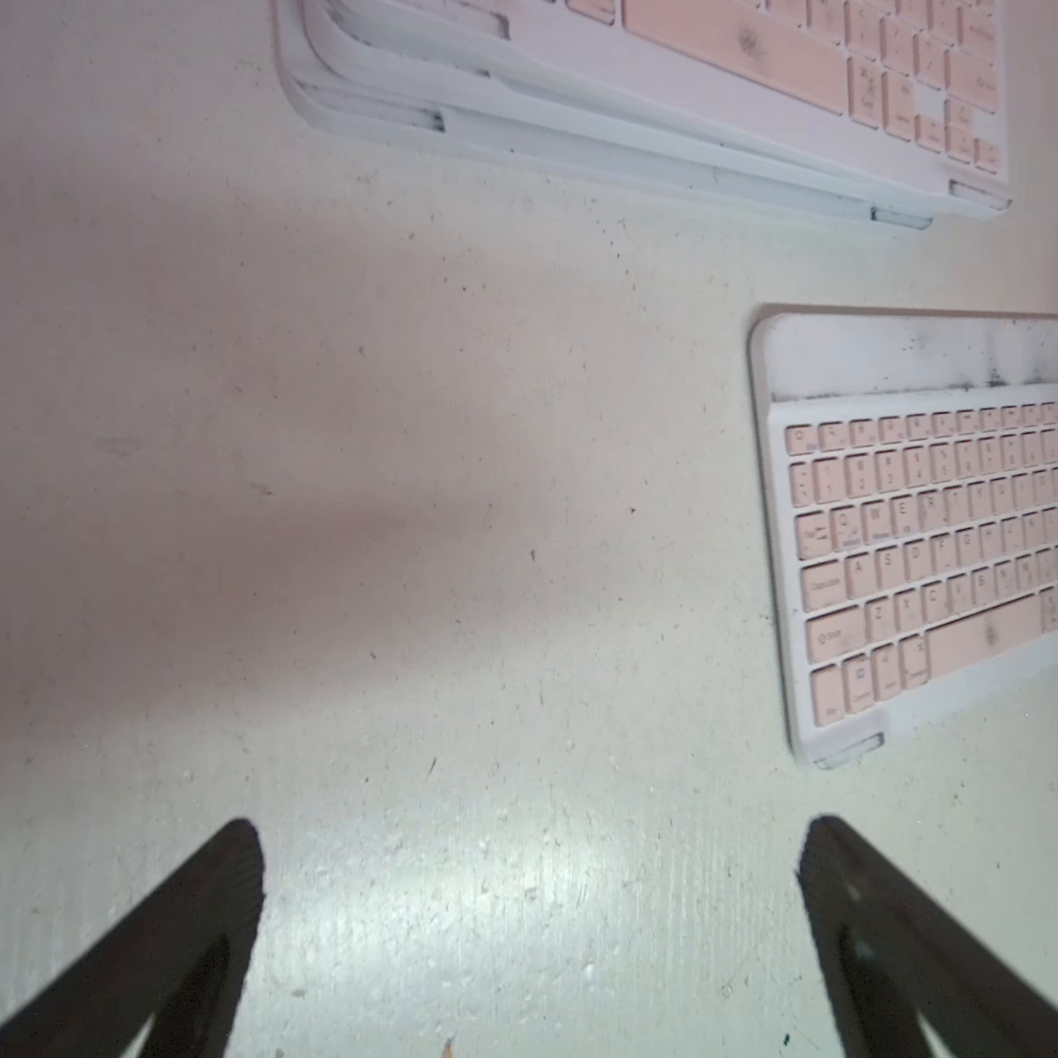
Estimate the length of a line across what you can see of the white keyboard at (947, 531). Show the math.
Actual size ≈ 12.4 cm
Edges: (934, 391), (965, 704)
Size in pixels = √((965 − 934)² + (704 − 391)²) = 315 px
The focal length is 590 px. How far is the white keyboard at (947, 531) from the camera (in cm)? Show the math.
Depth = focal length × actual size ÷ size in pixels = 590 × 12.4 ÷ 315 = 23.2 cm
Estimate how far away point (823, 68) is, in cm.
18.0
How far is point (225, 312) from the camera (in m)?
0.136
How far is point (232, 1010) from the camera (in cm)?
8.6
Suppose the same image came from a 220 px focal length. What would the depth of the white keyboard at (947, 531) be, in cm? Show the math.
Depth = focal length × actual size ÷ size in pixels = 220 × 12.4 ÷ 315 = 8.7 cm
